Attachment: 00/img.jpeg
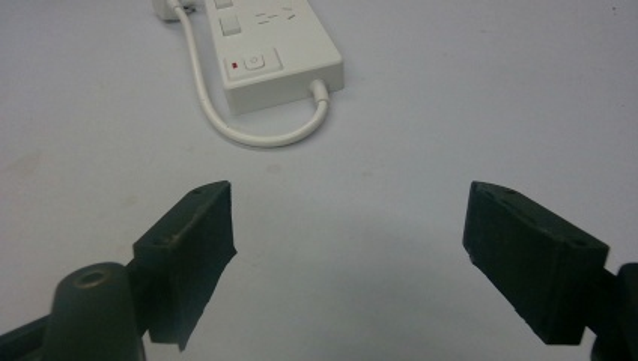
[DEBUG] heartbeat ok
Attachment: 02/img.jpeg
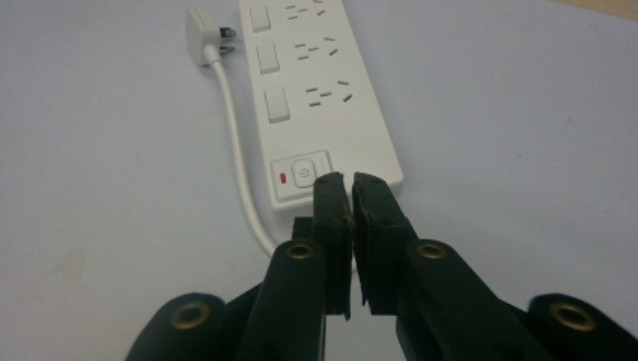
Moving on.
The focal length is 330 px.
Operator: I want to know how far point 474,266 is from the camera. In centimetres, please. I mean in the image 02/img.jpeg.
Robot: Somewhere near 20.1 cm.
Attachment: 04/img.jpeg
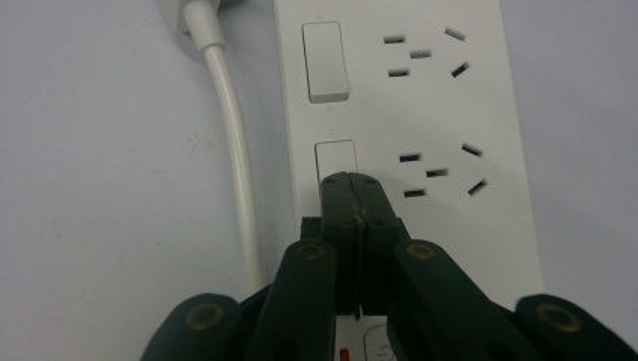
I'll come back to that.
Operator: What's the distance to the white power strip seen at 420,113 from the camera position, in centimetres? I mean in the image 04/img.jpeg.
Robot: Somewhere near 11.7 cm.
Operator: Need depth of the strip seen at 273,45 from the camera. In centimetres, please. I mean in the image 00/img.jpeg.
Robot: Estimated at 24.2 cm.
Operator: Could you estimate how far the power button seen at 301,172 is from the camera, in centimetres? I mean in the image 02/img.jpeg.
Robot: Depth: 20.6 cm.
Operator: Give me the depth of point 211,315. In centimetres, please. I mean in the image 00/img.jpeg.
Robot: Looks like 15.6 cm.
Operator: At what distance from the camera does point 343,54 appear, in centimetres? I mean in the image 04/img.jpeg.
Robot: Approximately 11.8 cm.
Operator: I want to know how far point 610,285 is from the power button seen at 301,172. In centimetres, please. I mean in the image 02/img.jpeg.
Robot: Roughly 19.6 cm.
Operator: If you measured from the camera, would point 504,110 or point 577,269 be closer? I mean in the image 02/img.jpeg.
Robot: Point 577,269 is closer to the camera.
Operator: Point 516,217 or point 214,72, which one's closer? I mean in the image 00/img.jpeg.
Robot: Point 516,217 is closest.
